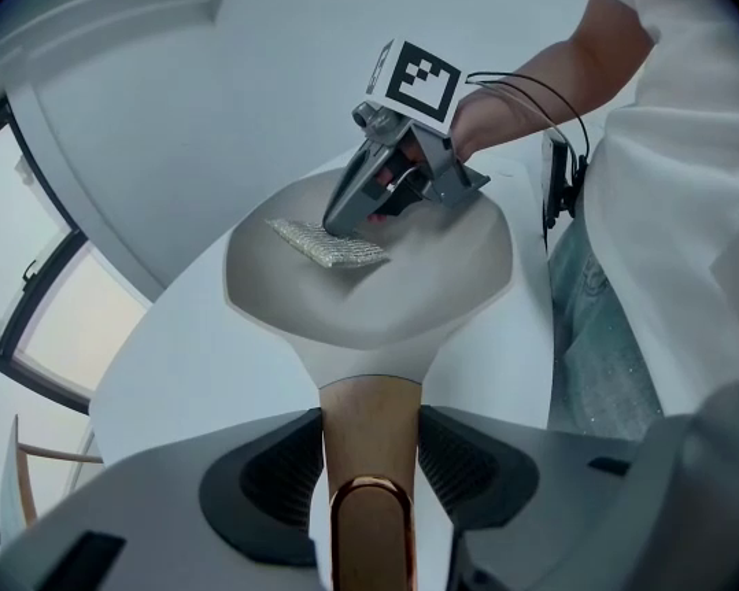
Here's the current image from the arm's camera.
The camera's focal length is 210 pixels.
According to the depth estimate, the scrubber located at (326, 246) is 7.3 inches from the camera.
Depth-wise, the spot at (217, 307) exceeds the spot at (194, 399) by 3.3 inches.
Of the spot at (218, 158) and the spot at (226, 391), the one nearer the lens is the spot at (226, 391).
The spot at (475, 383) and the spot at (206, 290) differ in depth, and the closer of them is the spot at (475, 383).
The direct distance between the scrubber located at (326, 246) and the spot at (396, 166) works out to 3.8 inches.
